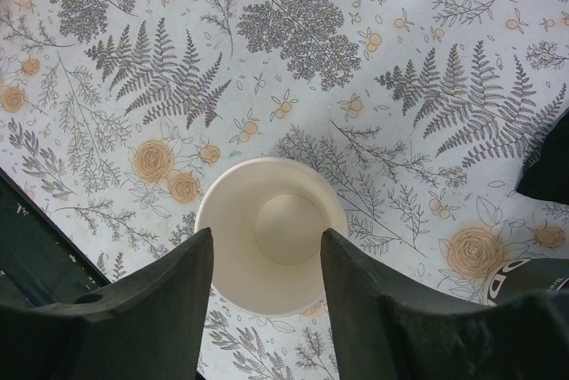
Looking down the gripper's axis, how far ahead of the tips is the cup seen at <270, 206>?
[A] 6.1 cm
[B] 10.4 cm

B

